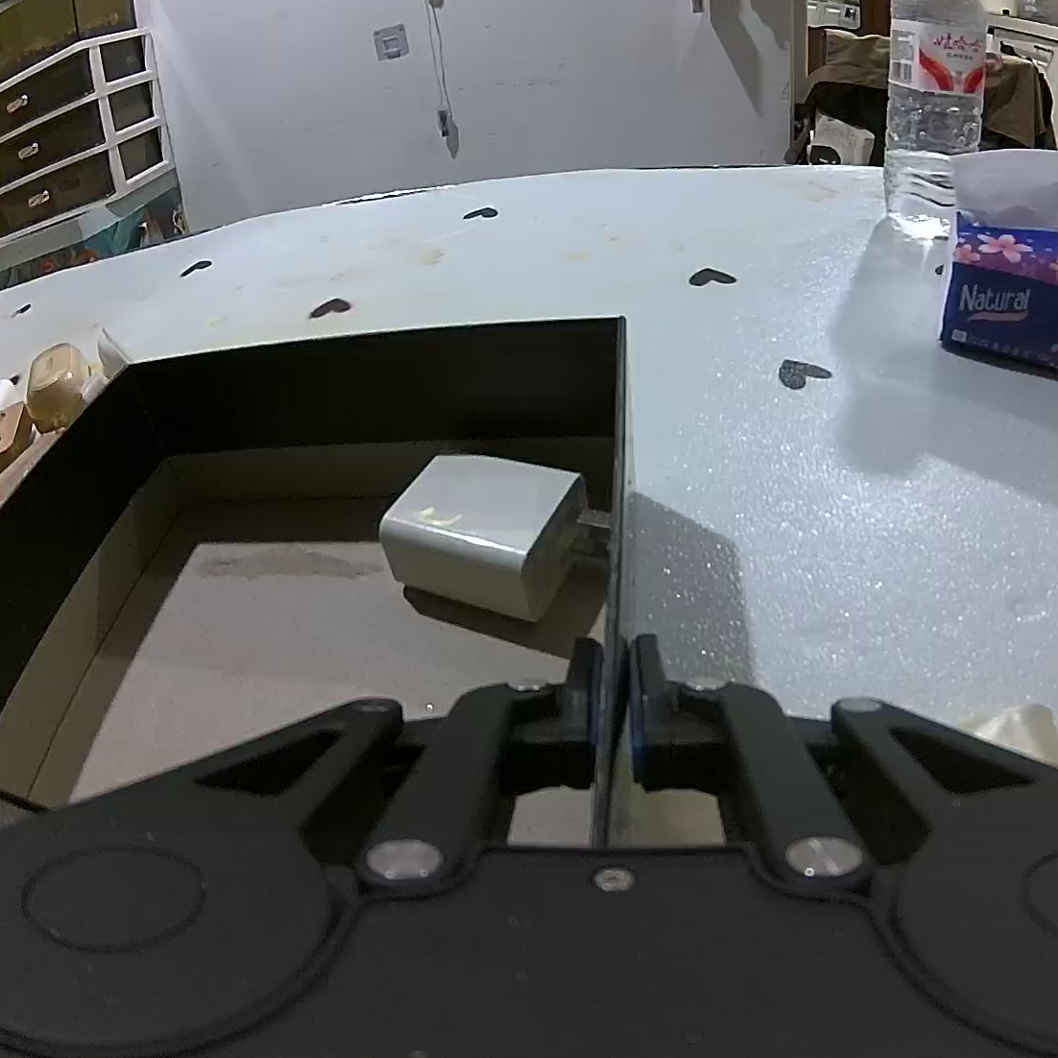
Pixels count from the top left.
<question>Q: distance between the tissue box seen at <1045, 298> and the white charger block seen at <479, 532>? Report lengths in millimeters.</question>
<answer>about 271 millimeters</answer>
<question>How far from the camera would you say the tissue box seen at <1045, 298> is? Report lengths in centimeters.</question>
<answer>about 28.4 centimeters</answer>
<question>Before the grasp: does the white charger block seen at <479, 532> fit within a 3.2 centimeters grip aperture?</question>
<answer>no</answer>
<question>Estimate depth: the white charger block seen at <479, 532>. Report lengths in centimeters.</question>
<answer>about 20.0 centimeters</answer>
